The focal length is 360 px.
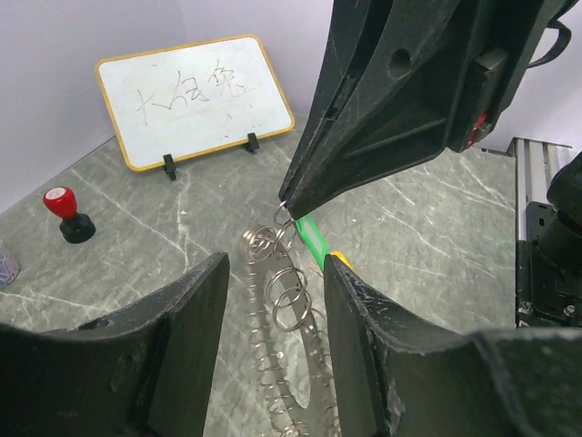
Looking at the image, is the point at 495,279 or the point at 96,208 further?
the point at 96,208

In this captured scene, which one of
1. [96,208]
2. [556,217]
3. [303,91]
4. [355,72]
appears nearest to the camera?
[355,72]

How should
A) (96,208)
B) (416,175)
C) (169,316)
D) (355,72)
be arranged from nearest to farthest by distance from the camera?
(169,316), (355,72), (96,208), (416,175)

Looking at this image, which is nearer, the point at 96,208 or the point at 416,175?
the point at 96,208

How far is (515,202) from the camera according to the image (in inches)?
20.83

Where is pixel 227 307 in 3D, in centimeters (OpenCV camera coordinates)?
(-7.2, 10.0, 41.1)

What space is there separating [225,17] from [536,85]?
59.9cm

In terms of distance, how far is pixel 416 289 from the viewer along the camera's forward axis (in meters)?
0.42

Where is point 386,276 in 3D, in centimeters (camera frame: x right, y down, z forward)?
(11.8, 6.8, 43.8)

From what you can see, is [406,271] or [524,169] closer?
[406,271]

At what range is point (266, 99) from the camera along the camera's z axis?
652mm

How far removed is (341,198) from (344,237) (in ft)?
0.27

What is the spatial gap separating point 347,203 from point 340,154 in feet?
1.28

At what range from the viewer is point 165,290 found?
0.10 meters

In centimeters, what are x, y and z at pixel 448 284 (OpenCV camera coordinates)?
(19.1, 7.6, 42.7)

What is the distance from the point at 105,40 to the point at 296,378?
65.5cm

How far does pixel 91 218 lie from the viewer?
527mm

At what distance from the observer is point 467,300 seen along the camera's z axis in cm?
40.9

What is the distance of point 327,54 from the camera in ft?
0.46

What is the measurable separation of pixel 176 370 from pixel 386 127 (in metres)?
0.12

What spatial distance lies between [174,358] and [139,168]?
0.54 metres

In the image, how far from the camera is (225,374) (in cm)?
35.6

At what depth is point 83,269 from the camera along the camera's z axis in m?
0.46
